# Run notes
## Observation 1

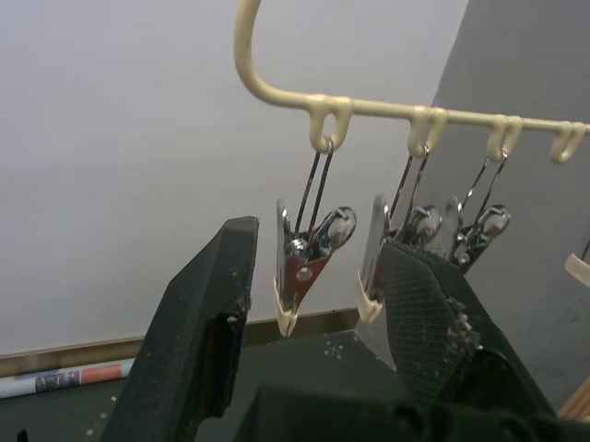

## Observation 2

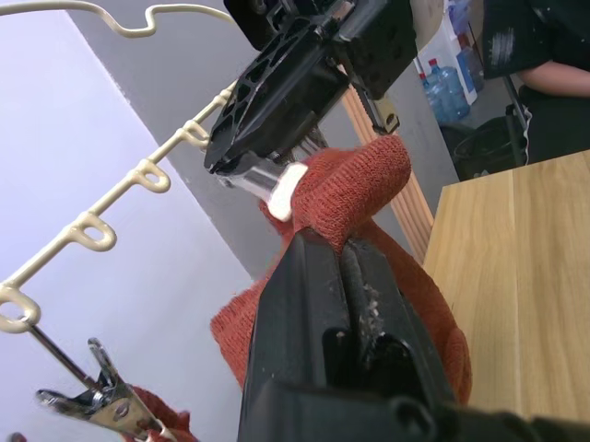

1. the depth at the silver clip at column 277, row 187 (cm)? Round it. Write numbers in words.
Twelve centimetres.
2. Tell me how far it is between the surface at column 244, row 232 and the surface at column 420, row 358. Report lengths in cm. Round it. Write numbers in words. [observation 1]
Five centimetres.
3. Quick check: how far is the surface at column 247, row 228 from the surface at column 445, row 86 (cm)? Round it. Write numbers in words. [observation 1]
Eighty centimetres.
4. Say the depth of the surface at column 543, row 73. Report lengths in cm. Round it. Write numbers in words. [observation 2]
Eighty-nine centimetres.
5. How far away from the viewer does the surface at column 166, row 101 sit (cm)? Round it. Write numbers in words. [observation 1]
Fifty-two centimetres.
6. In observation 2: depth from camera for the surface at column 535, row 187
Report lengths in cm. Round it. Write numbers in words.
Forty-nine centimetres.
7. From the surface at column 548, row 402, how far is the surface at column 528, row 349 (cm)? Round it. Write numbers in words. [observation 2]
Five centimetres.
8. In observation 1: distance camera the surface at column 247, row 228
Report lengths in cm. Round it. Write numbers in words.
Nine centimetres.
